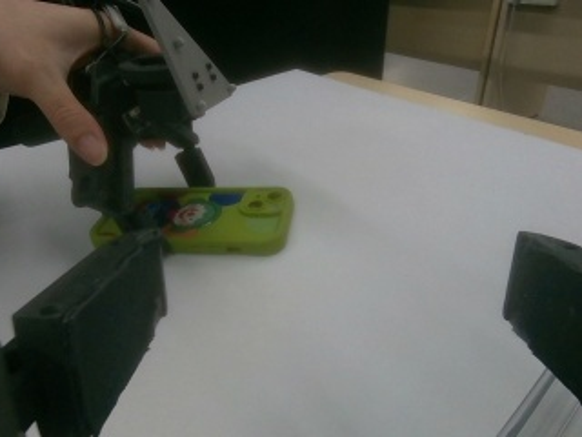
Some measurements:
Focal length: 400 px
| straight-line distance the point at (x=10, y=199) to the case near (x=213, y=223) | 8.5in |
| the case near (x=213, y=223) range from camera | 11.8in |
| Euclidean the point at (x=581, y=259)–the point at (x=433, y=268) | 7.4in |
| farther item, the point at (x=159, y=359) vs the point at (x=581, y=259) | The point at (x=159, y=359) |
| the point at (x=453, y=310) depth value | 9.0in |
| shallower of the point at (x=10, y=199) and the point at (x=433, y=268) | The point at (x=433, y=268) |
